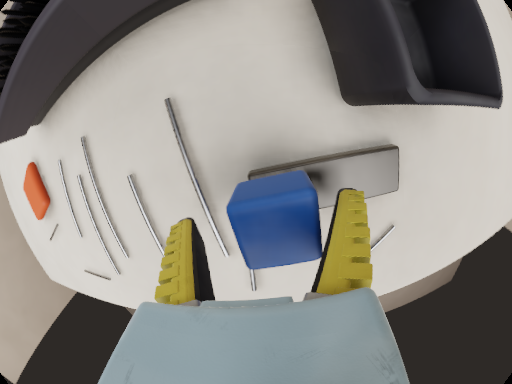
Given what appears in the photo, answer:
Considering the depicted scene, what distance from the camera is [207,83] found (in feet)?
0.451

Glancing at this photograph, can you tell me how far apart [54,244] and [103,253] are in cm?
25.9

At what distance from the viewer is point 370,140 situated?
0.144 m

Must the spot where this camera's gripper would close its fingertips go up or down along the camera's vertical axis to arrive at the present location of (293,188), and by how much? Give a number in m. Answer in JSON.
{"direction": "up", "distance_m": 0.023}

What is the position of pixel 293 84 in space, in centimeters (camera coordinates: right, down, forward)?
(3.0, -8.7, 13.3)

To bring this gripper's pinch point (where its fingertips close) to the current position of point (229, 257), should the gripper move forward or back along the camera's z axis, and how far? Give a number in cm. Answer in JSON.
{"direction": "forward", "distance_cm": 6.7}

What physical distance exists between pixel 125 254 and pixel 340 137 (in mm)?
305

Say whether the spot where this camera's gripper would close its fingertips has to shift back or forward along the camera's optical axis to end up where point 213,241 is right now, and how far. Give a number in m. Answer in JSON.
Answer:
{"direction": "forward", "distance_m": 0.060}

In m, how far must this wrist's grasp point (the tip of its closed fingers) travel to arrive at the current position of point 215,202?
0.063

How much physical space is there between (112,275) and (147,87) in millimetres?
330

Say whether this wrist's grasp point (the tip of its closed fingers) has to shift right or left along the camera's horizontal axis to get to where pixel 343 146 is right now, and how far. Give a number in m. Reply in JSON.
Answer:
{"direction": "right", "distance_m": 0.069}

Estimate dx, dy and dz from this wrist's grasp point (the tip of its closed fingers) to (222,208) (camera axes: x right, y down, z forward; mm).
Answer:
(-40, -5, 43)

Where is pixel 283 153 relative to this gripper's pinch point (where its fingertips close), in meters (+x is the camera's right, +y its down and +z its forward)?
(0.016, -0.054, 0.018)

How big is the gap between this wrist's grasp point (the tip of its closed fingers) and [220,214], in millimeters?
62

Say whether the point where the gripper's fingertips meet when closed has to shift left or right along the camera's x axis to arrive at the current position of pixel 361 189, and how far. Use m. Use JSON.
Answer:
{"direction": "right", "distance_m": 0.086}

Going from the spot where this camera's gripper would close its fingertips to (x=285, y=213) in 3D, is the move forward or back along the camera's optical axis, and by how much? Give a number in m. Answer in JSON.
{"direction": "back", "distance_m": 0.044}

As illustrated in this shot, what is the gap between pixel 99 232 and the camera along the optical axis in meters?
0.213

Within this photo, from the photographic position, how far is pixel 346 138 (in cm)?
14.6

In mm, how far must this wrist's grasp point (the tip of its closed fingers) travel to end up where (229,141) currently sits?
73

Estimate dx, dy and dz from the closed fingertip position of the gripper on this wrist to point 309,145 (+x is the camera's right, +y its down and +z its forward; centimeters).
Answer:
(3.8, -6.1, 1.3)
